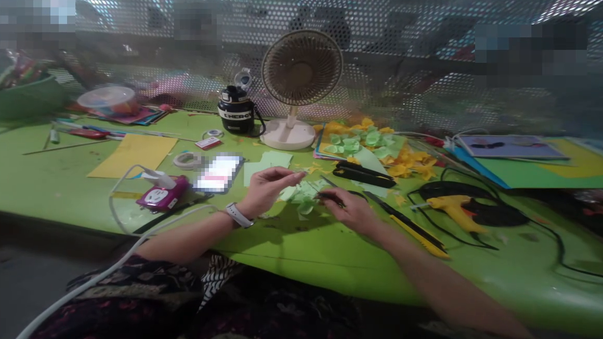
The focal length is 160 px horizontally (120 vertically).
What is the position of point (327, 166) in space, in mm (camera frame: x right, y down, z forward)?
(71, -10, 492)

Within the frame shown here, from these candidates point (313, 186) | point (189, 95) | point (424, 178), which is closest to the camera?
point (313, 186)

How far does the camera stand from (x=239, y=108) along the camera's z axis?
48.1 cm

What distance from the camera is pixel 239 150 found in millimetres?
482

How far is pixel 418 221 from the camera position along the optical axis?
0.404 metres

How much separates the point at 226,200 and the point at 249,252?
15.1 cm

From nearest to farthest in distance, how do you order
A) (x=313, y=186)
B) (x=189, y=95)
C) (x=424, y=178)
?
1. (x=313, y=186)
2. (x=424, y=178)
3. (x=189, y=95)

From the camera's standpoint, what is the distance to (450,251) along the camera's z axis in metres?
0.360

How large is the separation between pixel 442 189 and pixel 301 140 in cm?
42.1

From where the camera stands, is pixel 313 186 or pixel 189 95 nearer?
pixel 313 186

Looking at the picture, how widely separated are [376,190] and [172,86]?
104.2cm

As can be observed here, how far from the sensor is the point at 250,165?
0.444 meters

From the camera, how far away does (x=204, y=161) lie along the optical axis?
424mm

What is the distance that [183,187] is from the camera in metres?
0.332

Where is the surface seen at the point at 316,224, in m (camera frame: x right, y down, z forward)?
(0.030, 0.152, 0.344)

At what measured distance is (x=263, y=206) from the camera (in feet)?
0.860

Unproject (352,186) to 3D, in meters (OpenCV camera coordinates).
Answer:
(0.127, 0.059, 0.445)

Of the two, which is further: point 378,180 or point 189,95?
point 189,95

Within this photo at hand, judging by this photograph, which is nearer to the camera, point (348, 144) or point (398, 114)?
point (348, 144)

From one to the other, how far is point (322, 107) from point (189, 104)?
0.565 m

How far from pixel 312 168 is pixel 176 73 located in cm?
101.4

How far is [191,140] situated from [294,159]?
34.7 cm

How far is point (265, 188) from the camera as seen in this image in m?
0.262
